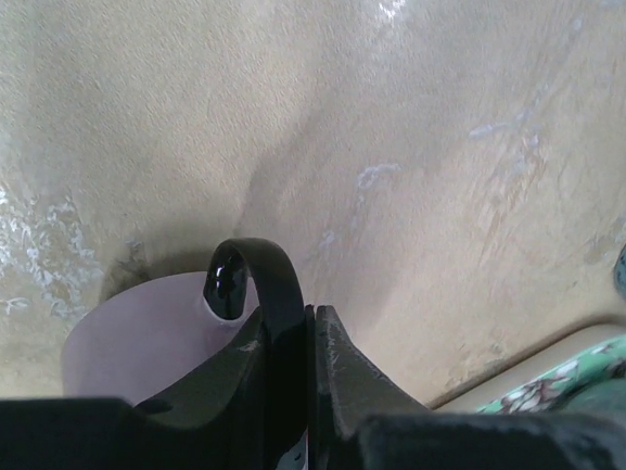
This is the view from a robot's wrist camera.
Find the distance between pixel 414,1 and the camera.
6.1 inches.
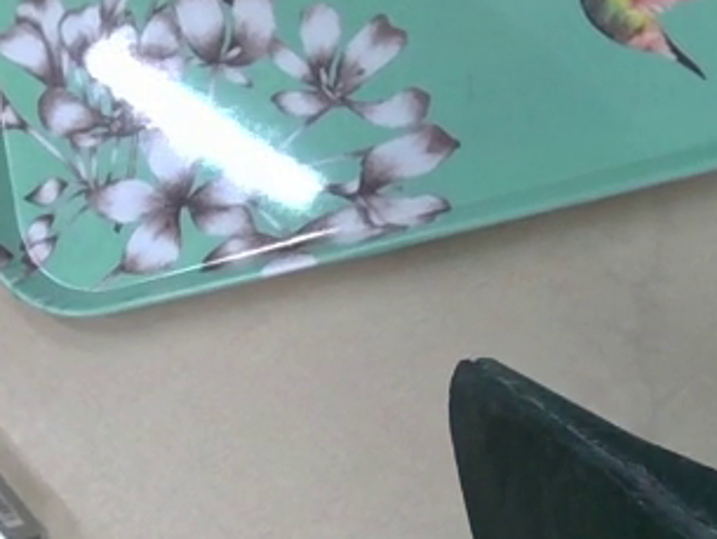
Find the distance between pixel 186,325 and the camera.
14.9 inches.
